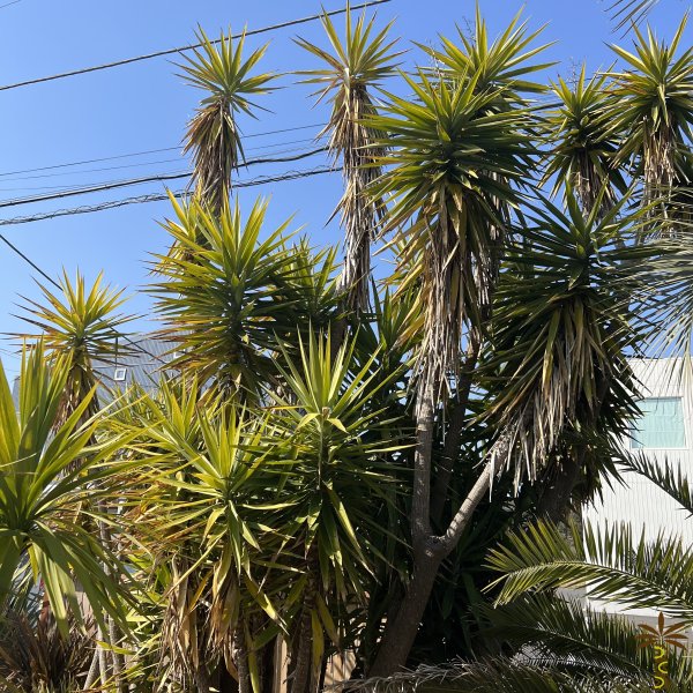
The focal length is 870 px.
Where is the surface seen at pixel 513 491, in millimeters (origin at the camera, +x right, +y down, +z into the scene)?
(1402, 1217, 7336)

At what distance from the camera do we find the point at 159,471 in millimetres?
6059

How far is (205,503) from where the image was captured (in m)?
6.00

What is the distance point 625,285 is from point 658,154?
62.7 inches

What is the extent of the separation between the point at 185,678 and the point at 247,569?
157cm

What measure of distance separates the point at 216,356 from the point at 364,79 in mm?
2929

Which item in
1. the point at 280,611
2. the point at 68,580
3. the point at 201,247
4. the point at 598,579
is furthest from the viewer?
the point at 201,247

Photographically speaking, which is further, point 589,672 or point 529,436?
point 529,436

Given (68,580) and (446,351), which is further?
(446,351)

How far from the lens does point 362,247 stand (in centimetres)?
740

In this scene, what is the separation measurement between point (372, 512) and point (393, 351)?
1.38 m

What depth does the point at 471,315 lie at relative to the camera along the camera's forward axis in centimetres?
663

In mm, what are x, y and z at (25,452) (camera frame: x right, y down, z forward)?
(-1441, 475, 3926)

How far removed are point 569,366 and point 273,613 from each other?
2.61m

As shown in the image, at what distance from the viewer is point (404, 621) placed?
6336 mm

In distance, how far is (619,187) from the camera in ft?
25.7

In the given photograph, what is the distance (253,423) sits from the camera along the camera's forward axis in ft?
21.3

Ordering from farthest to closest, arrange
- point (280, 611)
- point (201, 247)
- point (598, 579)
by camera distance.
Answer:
point (201, 247)
point (280, 611)
point (598, 579)

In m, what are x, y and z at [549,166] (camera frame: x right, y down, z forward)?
(1.85, -1.64, 7.96)

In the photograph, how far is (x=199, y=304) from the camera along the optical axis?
6.97 metres

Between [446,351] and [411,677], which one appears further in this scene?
[446,351]

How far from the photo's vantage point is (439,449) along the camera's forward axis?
728cm

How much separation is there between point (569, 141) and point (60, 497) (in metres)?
5.49
